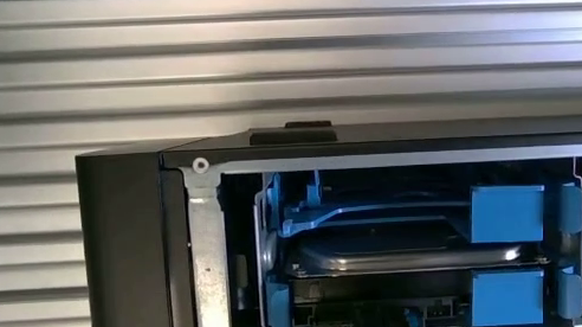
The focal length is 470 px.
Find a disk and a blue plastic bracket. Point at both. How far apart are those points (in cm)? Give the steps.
Disk: pixel (403, 250), depth ~ 17.7 cm
Blue plastic bracket: pixel (508, 215), depth ~ 16.6 cm
Gap in the image plane ~ 3.9 cm
Depth gap = 17.7 - 16.6 = 1.1 cm
Distance = sqrt(gap in the image plane**2 + depth gap**2) = sqrt(3.9**2 + 1.1**2) = 4.1 cm
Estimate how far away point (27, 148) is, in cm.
31.4
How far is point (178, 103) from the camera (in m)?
0.316
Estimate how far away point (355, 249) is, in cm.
17.9
